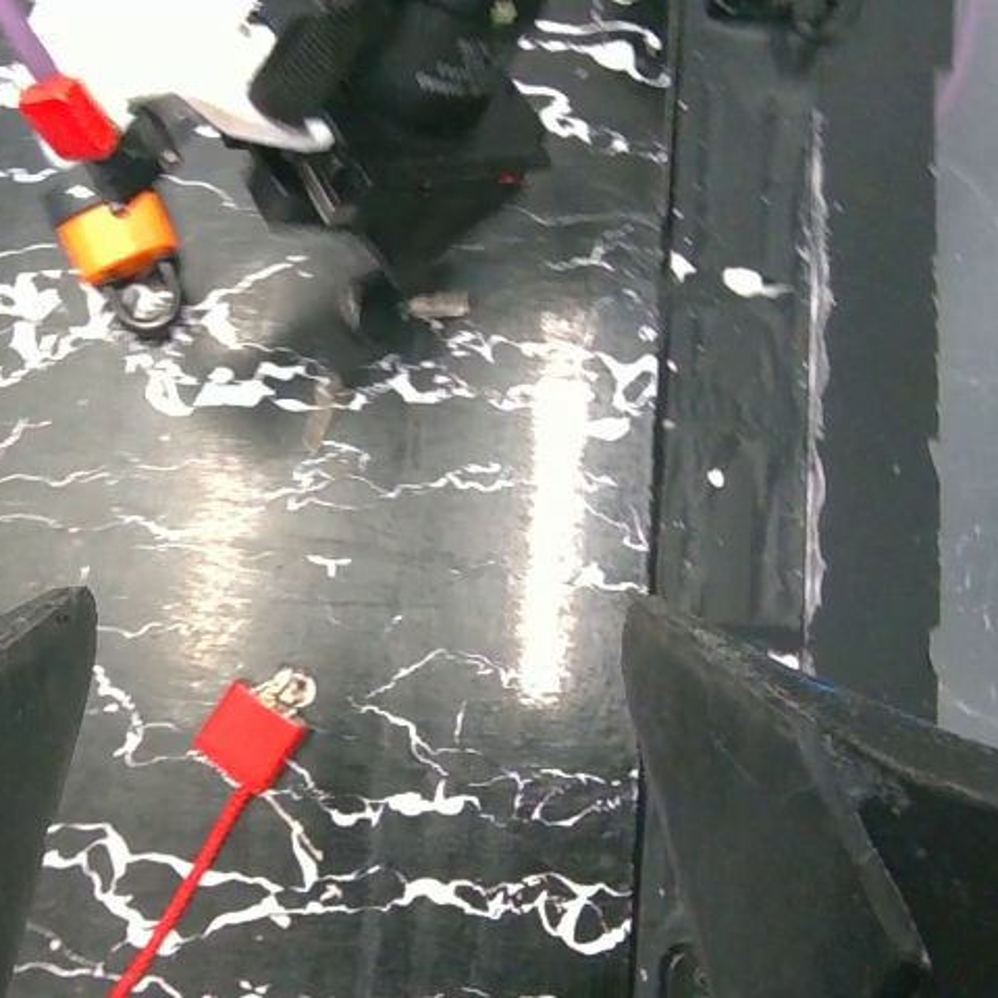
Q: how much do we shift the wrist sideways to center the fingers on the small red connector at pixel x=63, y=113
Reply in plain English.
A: For the fingers to line up with the small red connector at pixel x=63, y=113, the hand should shift 74 millimetres to the left.
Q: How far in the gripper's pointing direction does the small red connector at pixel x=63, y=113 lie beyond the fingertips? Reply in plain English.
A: Along the tool axis, the small red connector at pixel x=63, y=113 sits beyond the tool tip by 136 millimetres.
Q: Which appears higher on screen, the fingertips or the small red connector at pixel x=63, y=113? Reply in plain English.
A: In the image, the small red connector at pixel x=63, y=113 appears higher than the fingertips.
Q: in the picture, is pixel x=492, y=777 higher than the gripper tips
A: No.
